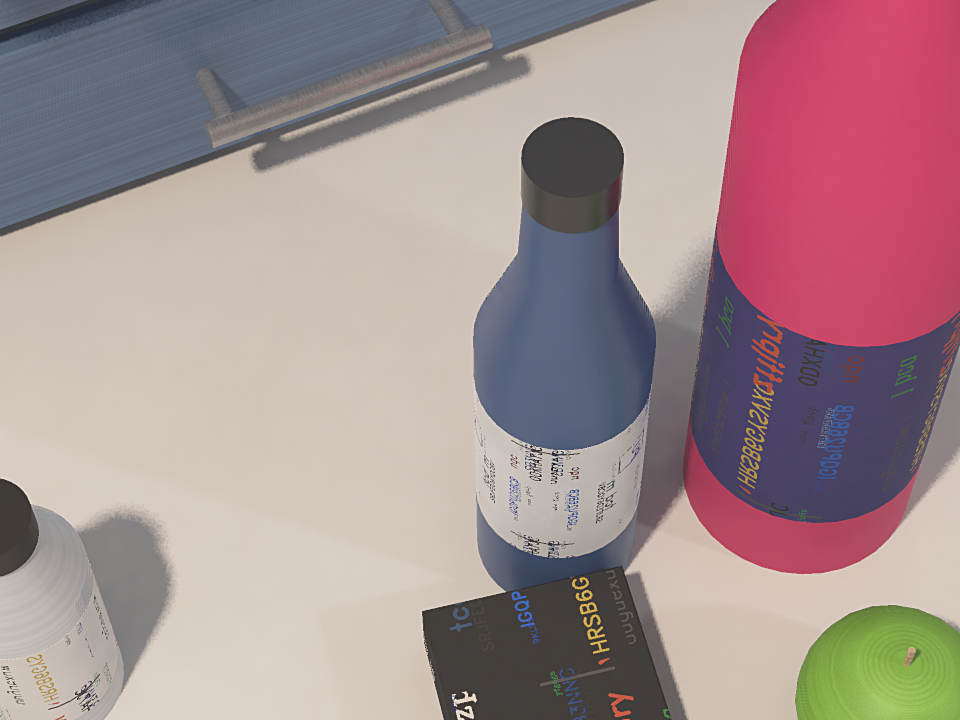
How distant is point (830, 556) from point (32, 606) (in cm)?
29.4

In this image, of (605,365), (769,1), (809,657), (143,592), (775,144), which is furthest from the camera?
(769,1)

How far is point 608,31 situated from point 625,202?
9.7cm

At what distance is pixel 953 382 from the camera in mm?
845

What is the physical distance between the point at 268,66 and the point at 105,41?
78mm

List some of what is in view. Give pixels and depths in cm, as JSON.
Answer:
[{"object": "bottle", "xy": [562, 372], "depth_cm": 66.6}]

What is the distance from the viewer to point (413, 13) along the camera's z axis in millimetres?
884

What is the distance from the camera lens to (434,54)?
0.857 m

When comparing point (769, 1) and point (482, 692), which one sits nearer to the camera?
point (482, 692)

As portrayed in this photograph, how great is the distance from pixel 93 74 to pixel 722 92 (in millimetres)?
277

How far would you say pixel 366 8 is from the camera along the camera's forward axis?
869mm

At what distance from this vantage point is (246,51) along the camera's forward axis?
2.812 ft

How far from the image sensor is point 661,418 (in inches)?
32.93

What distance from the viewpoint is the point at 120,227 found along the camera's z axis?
89.0 centimetres

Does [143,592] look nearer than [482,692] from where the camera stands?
No

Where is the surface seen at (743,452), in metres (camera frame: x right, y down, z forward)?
(0.093, 0.033, 0.745)

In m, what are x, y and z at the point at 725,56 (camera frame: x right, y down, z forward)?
(0.109, -0.135, 0.940)

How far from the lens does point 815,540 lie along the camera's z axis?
2.545 ft
